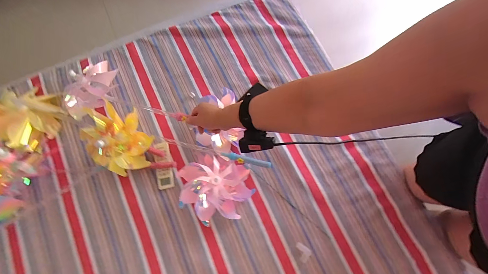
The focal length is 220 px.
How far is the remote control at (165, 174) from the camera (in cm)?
65.2
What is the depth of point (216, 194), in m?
0.598
